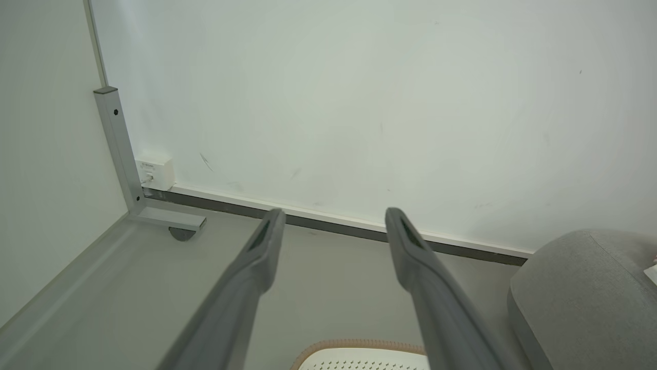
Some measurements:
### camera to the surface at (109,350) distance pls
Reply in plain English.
The camera is 0.441 m from the surface at (109,350).

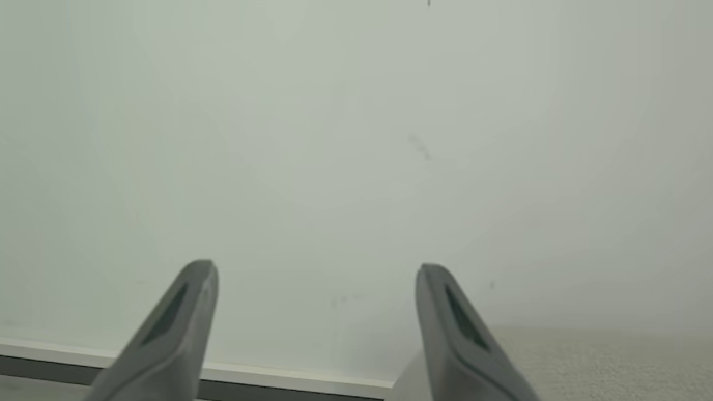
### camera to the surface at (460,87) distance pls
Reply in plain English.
The camera is 0.599 m from the surface at (460,87).

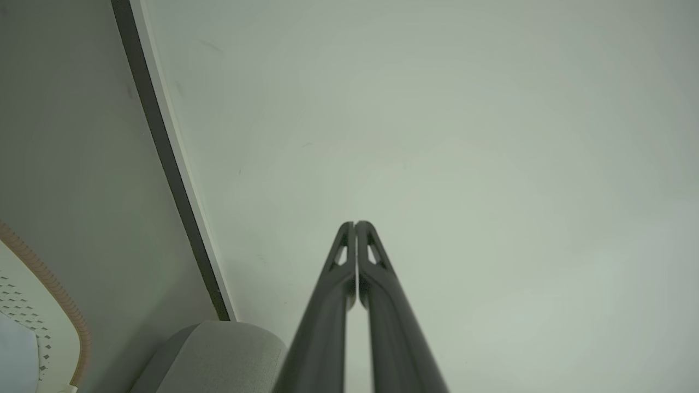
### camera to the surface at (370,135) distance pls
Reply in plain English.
The camera is 0.612 m from the surface at (370,135).

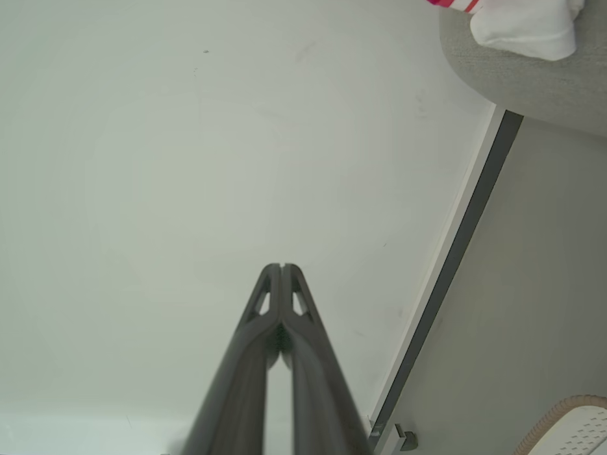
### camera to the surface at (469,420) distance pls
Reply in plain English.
The camera is 0.663 m from the surface at (469,420).

